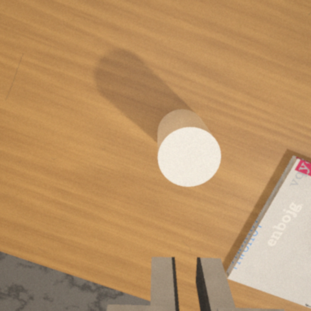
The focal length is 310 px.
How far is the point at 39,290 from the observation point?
3.884 feet

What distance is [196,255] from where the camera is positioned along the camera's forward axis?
1.019 ft

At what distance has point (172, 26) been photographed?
24.5 cm

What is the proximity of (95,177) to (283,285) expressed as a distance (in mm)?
212

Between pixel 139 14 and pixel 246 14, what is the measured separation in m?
0.083

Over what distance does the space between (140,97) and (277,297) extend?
249 millimetres

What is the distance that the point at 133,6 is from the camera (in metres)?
0.240

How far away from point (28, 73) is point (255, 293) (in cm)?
30.6

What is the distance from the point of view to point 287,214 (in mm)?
285

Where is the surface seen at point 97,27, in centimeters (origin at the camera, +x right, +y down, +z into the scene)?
(-4.6, -10.2, 24.5)

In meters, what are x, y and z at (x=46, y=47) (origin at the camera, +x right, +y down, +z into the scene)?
(-0.089, -0.088, 0.249)

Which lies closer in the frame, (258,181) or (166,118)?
(166,118)

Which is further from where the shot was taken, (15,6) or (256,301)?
(256,301)

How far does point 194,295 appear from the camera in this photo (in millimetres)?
326

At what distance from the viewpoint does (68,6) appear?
240mm

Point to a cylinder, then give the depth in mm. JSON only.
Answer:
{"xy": [186, 149], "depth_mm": 205}

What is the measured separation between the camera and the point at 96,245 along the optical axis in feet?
1.011
